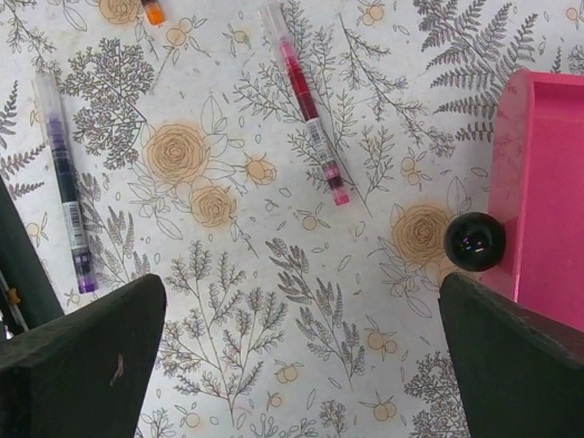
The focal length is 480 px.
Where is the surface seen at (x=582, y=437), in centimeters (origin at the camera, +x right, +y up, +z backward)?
(4.4, -3.3, -7.1)

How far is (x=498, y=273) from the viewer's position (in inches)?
9.15

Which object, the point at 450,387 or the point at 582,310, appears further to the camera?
the point at 450,387

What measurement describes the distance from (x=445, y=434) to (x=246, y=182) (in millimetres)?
213

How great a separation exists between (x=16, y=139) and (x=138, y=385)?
0.251 metres

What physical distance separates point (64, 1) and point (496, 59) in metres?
0.292

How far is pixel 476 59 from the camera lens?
32.8 centimetres

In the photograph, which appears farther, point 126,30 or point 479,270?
point 126,30

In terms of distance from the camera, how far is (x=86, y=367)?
0.097m

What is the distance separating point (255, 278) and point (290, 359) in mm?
58

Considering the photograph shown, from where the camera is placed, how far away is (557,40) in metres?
0.331

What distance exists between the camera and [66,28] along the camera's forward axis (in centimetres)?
31.8

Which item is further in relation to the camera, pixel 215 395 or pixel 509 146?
pixel 215 395

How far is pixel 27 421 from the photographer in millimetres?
77

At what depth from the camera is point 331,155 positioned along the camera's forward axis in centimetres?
31.3

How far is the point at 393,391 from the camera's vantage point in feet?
1.037

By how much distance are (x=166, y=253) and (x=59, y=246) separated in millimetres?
68

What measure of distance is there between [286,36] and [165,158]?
11.3 cm

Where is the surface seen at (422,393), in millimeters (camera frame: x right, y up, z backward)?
(87, -117, -317)

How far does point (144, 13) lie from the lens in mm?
321

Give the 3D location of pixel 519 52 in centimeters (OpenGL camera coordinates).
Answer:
(15.8, 11.5, -32.9)
